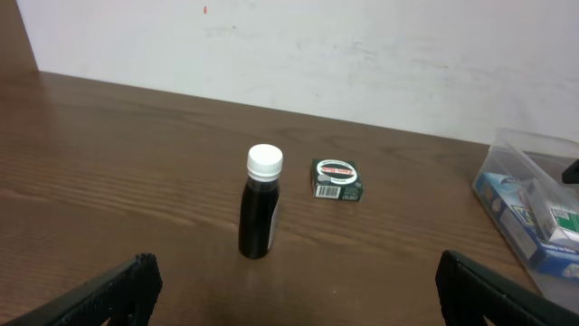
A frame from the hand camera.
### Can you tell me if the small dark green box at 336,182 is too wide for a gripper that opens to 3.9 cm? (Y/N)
Y

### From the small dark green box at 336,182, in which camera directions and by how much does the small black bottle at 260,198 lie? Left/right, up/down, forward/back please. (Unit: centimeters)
left 8.6 cm; down 0.6 cm; back 12.2 cm

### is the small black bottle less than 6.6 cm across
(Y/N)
Y

